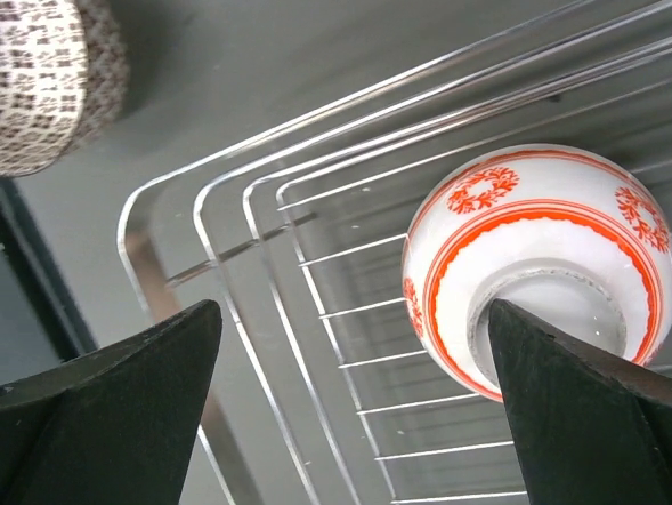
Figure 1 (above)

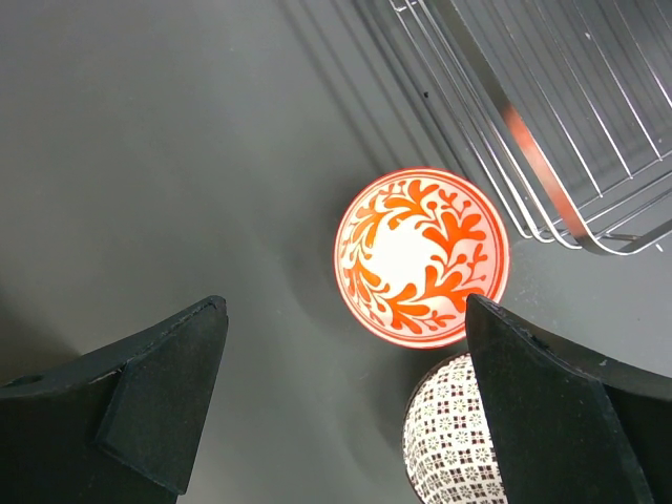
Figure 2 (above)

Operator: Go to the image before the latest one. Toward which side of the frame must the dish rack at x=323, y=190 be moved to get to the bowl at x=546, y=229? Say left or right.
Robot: right
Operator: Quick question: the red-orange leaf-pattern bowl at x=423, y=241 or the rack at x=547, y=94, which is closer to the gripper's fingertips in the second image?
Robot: red-orange leaf-pattern bowl
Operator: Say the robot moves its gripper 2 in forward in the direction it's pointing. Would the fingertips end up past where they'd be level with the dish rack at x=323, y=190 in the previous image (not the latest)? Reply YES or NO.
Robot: NO
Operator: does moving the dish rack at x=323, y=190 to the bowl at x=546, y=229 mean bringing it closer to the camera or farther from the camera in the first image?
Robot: closer
